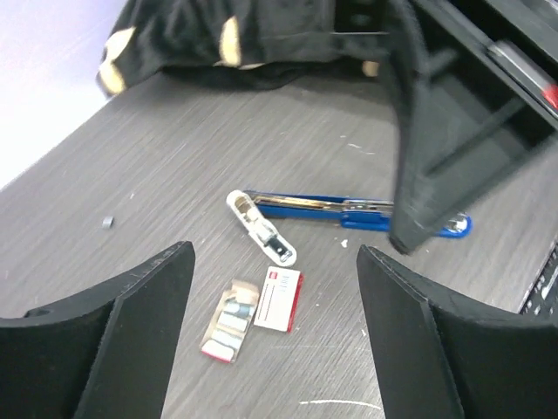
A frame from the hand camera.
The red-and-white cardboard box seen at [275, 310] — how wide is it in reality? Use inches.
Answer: 1.7 inches
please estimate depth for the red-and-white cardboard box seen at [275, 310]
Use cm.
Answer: 37.9 centimeters
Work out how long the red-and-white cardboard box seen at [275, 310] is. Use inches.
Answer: 2.6 inches
